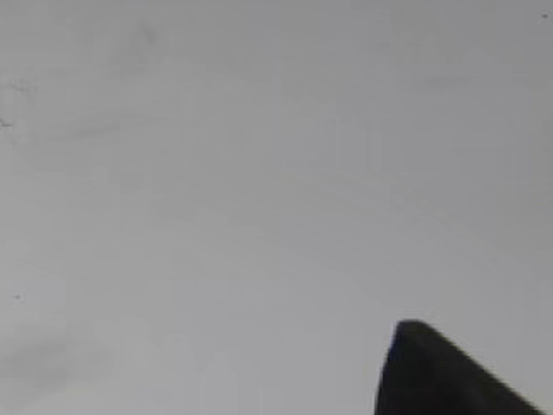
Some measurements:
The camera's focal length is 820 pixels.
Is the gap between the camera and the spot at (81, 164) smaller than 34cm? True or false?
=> false
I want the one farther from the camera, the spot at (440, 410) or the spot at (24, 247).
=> the spot at (24, 247)
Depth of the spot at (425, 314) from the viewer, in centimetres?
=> 39.0cm
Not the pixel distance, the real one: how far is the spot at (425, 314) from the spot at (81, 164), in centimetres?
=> 19.5cm
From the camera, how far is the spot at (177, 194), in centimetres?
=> 43.0cm
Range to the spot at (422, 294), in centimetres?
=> 39.6cm
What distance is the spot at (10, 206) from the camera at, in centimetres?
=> 42.2cm
